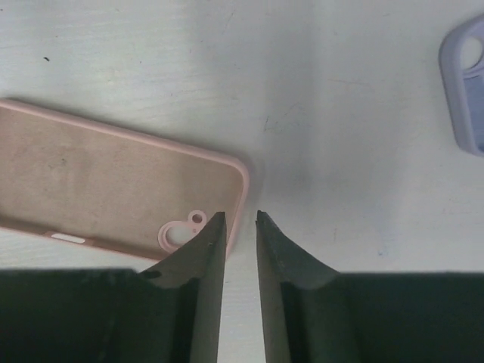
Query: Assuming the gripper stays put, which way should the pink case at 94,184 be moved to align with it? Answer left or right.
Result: Right
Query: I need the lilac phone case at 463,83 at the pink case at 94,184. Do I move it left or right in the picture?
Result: Left
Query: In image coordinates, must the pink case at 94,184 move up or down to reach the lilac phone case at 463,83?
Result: Up
